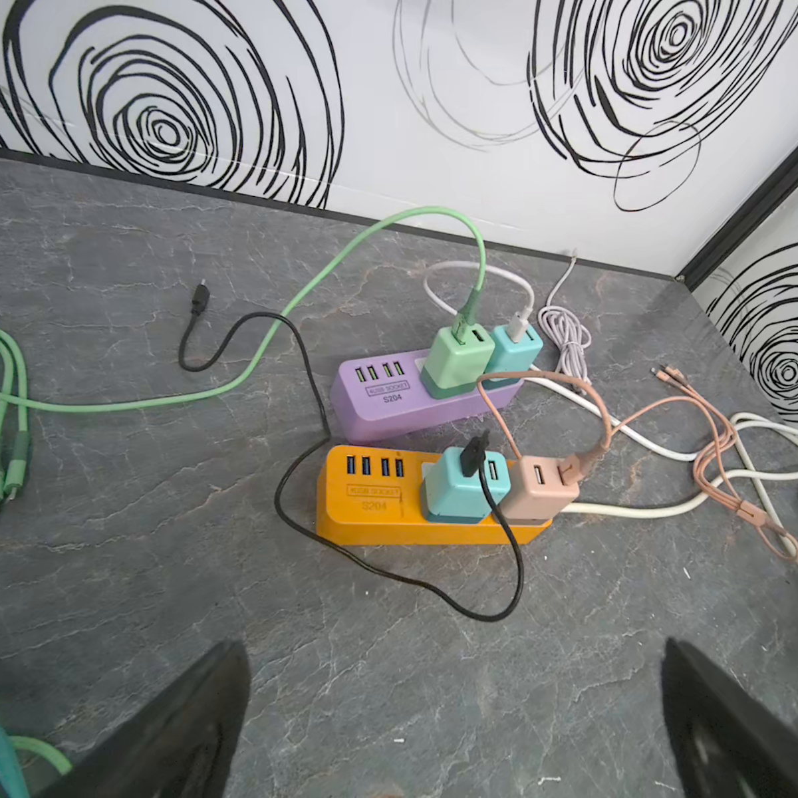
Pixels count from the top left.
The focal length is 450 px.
For the orange power strip near (368,480) and the purple power strip near (386,405), the object farther from the fingertips of the gripper is the purple power strip.
Toward the purple power strip near (386,405), the teal plug near (453,491) needs a camera-frame move of 4.7 cm to the left, 4.4 cm up and 6.3 cm forward.
